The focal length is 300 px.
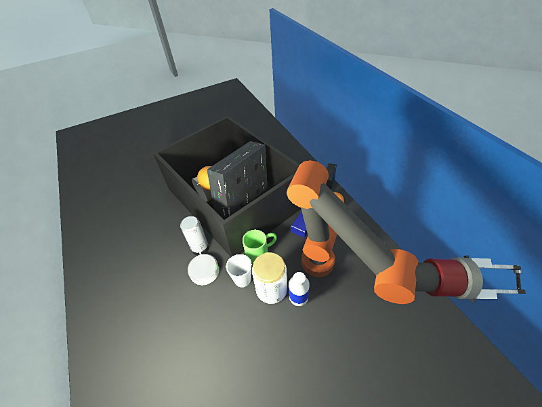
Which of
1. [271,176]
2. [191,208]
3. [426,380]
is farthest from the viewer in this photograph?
[271,176]

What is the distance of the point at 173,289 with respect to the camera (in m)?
0.848

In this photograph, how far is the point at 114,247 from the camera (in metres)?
0.954

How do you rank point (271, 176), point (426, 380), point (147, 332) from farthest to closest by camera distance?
point (271, 176)
point (147, 332)
point (426, 380)

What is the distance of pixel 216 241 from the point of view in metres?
0.946

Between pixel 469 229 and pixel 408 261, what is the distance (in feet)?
1.632

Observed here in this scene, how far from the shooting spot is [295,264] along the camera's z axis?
879 mm

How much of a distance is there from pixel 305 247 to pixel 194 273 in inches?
12.58

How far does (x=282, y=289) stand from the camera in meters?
0.766

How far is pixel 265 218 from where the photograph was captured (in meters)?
0.897

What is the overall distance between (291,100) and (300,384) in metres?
1.379

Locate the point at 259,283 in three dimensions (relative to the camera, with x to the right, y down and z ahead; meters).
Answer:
(-0.029, 0.193, 0.730)

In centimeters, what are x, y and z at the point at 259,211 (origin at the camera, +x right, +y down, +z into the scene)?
(-3.1, 2.2, 85.3)

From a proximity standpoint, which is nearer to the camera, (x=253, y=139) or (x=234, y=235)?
(x=234, y=235)

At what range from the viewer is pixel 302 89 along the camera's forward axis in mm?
1508

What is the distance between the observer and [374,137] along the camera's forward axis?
1.156 metres

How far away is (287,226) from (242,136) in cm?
36.1

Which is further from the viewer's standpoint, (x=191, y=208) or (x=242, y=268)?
(x=191, y=208)

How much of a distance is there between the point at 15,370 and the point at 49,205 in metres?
1.158

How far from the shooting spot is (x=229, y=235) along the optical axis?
81.7 centimetres

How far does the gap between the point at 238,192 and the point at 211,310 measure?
328 millimetres

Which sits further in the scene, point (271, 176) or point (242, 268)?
point (271, 176)

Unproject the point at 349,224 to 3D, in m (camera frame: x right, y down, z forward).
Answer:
(0.155, 0.041, 0.596)
